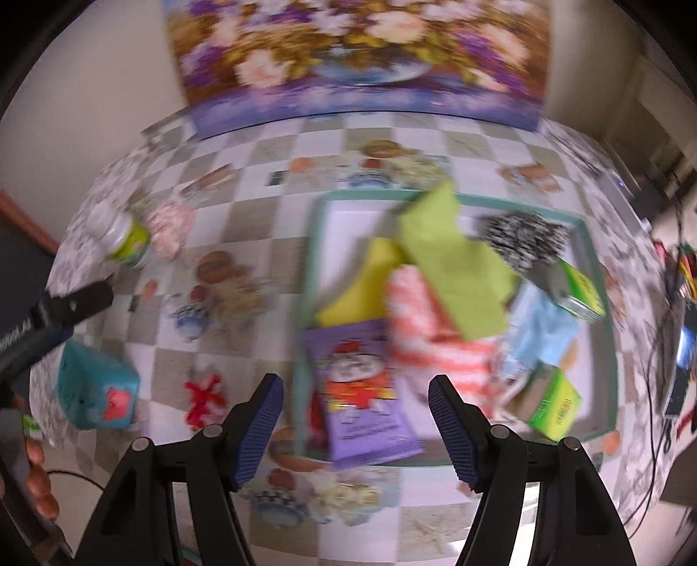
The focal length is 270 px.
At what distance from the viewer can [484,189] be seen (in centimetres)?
25.6

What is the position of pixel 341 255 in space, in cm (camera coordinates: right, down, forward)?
(-1.0, -4.7, 24.2)

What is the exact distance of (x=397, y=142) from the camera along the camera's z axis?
290 millimetres

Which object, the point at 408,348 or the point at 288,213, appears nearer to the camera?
the point at 408,348

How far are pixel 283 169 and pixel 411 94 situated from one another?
0.218 metres

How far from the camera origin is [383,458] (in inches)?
6.15

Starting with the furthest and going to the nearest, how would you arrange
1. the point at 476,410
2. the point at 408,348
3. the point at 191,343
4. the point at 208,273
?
1. the point at 208,273
2. the point at 191,343
3. the point at 408,348
4. the point at 476,410

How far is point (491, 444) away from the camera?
0.216ft

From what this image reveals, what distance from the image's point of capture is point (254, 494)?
0.181 meters

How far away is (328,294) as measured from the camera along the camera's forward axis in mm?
231

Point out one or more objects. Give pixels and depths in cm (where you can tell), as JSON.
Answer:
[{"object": "yellow cloth", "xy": [362, 288], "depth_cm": 19.8}, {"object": "spotted scrunchie", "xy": [523, 235], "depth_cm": 20.3}, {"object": "orange-white zigzag cloth", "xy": [431, 331], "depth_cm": 15.8}, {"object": "purple snack packet", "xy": [362, 401], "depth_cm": 16.2}, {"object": "teal-rimmed white tray", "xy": [606, 314]}, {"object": "lime cloth", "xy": [453, 261], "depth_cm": 19.1}]

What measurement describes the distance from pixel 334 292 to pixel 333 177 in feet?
0.468

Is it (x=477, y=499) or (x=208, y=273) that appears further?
(x=208, y=273)

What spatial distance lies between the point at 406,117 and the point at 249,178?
236 millimetres

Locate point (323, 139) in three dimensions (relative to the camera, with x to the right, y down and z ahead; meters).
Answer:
(-0.039, -0.222, 0.304)

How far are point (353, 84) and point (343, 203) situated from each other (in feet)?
0.725

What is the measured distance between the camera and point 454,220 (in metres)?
0.218

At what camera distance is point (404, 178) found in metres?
0.269
